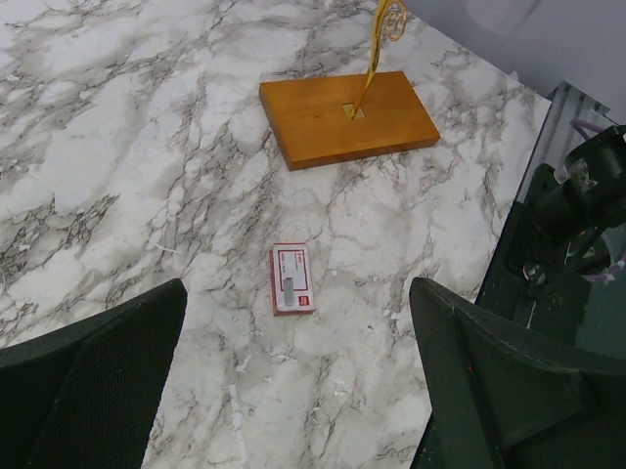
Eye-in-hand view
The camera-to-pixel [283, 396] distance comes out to 34.0 centimetres.
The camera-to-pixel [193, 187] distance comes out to 40.6 centimetres.
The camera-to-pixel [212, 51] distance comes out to 49.6 centimetres.
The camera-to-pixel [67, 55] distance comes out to 43.9 centimetres.
